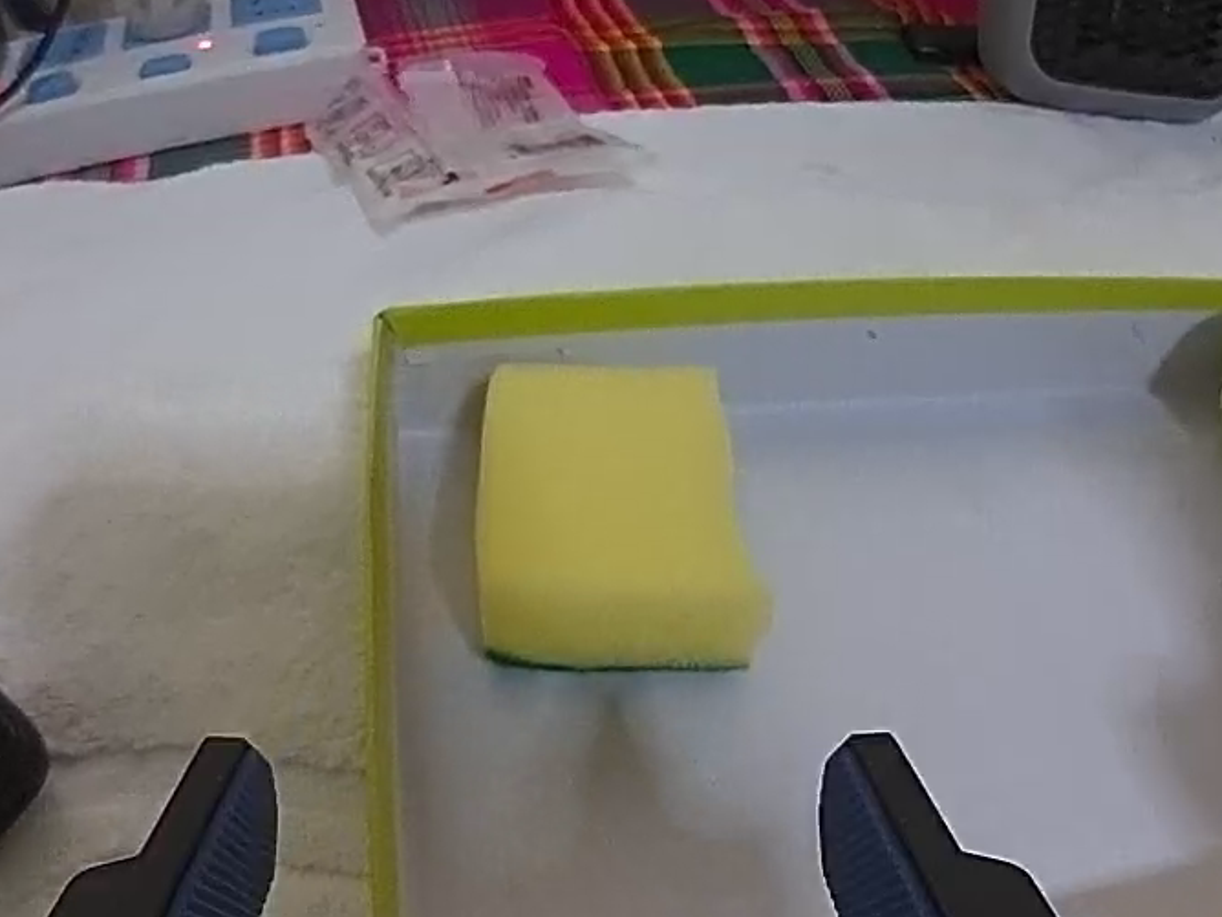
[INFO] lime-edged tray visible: True
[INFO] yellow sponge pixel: (613, 513)
